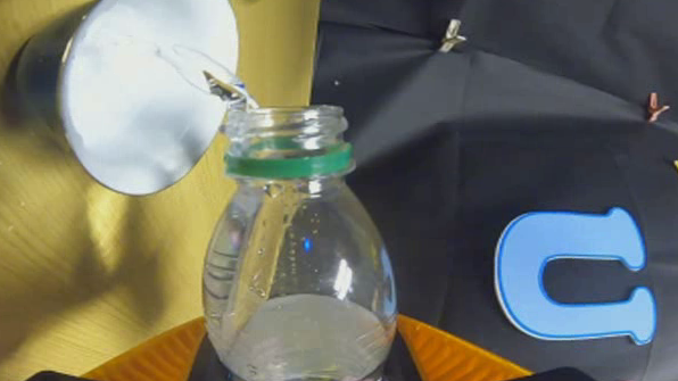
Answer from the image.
Q: Work out how far the bottle @ (299,267) is from the camera's viewpoint.
A: ~3.4 inches.
Q: Work out how far the spot at pixel (270,330) is from the camera's viewpoint.
A: ~3.5 inches.
Q: Work out how far the spot at pixel (431,306) is from the camera's viewpoint.
A: ~19.9 inches.
Q: Work out how far the spot at pixel (261,132) is from the camera's viewpoint.
A: ~3.2 inches.
Q: Work out how far the spot at pixel (515,231) is from the camera's viewpoint.
A: ~19.7 inches.
